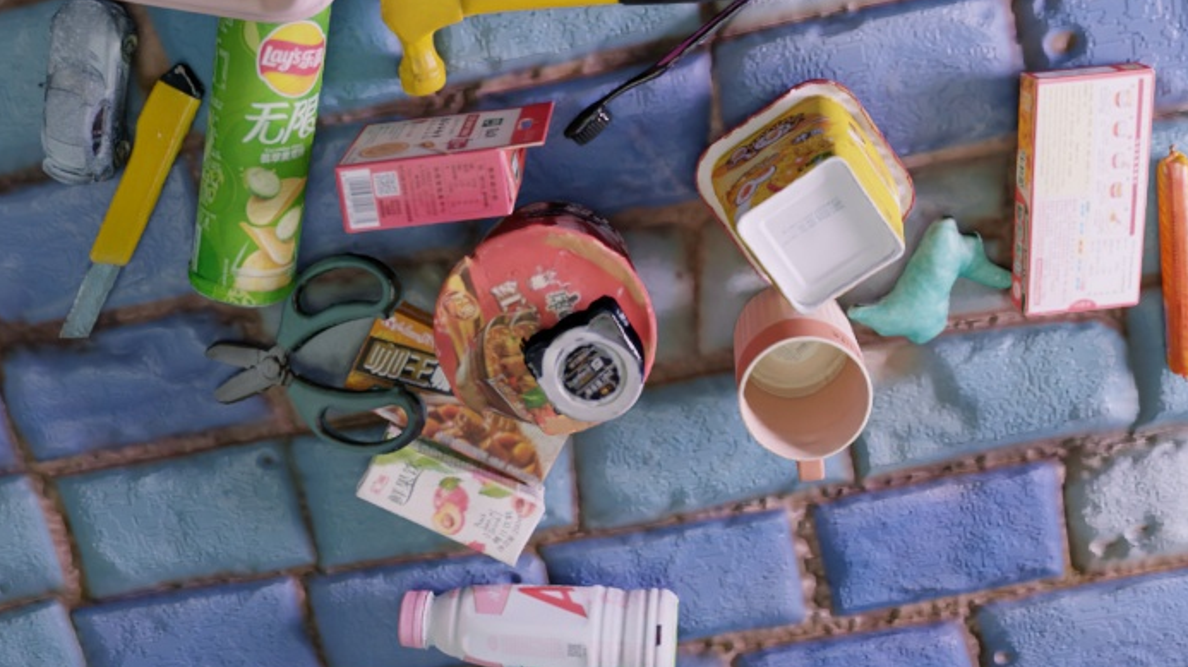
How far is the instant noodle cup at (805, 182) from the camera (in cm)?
96.5
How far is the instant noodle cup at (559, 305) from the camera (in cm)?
100.6
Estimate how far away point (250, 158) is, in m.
0.96
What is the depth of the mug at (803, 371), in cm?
101.8
